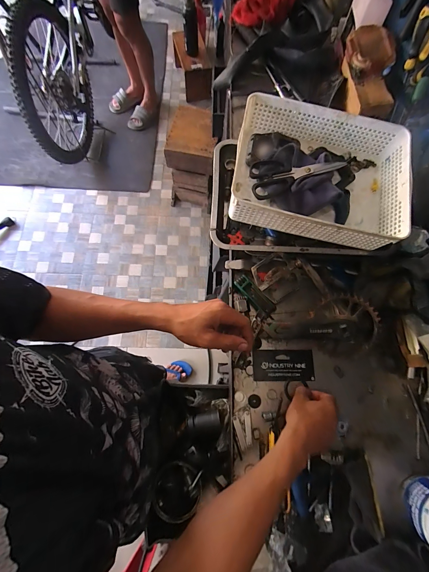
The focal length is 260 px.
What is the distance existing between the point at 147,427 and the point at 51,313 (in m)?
0.27

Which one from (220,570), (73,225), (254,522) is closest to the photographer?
(220,570)

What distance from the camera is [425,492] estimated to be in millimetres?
447

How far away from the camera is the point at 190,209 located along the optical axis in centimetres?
164.3

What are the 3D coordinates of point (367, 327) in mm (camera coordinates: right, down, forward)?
(311, 85, 536)

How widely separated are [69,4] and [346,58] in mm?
1489

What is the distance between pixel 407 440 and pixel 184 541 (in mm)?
464

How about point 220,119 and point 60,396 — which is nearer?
point 60,396

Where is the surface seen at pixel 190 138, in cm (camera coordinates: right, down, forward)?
(-11.9, -72.7, 129.6)

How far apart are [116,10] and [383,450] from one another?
6.613 feet

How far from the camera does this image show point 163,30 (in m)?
2.09

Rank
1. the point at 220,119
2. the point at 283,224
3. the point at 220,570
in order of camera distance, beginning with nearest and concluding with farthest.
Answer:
the point at 220,570 < the point at 283,224 < the point at 220,119

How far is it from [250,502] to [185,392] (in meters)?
0.28

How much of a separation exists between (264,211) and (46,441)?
424 millimetres

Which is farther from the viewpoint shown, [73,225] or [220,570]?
[73,225]

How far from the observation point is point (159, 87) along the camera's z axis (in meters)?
2.02

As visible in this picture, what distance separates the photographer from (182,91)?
1.93m

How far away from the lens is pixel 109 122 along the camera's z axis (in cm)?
176.1

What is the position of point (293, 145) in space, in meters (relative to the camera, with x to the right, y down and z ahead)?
(0.157, -0.279, 0.522)

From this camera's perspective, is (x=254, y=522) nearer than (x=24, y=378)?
No

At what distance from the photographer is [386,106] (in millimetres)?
664

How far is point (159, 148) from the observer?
5.667 feet

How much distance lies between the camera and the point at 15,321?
357 millimetres
